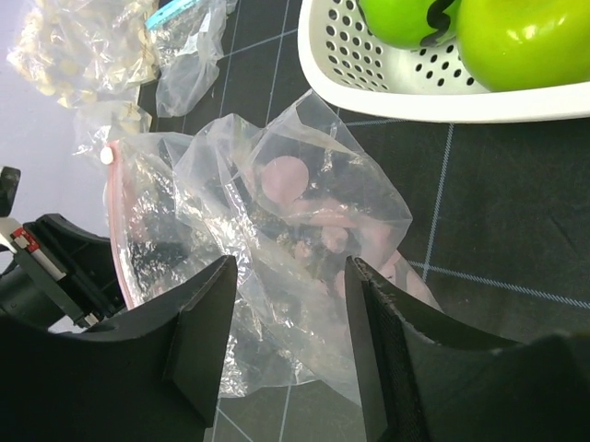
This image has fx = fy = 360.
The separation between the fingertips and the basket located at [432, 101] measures 10 centimeters.
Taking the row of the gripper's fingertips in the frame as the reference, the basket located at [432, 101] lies above it.
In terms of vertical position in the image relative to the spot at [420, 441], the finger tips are further up.
